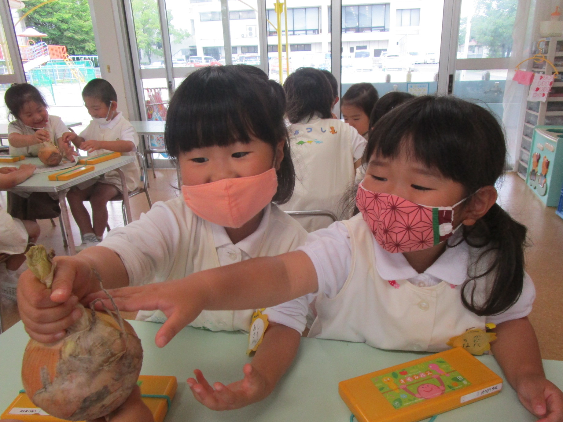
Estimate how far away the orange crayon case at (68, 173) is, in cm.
231.4
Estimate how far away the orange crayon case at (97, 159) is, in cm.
275.0
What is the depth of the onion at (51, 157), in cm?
257.0
